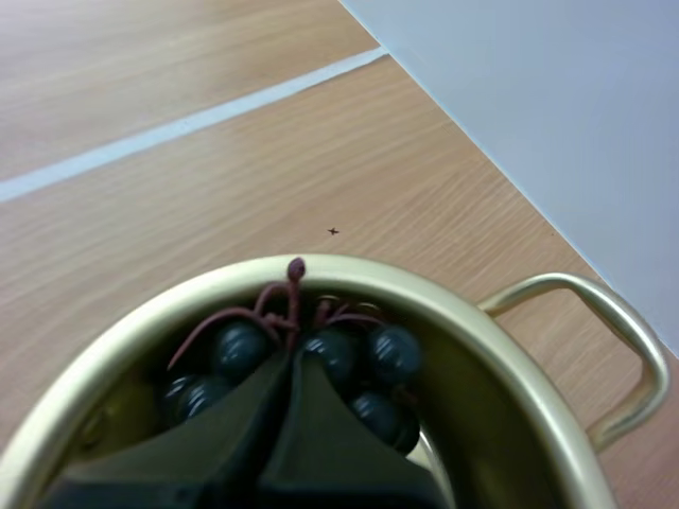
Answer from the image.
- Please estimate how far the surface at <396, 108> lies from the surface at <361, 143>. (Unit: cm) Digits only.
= 4.1
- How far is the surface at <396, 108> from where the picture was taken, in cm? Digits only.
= 27.0
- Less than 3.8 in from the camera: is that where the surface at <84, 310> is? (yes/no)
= no
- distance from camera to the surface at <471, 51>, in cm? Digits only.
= 23.5
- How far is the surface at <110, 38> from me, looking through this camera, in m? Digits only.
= 0.264
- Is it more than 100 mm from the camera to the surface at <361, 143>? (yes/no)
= yes
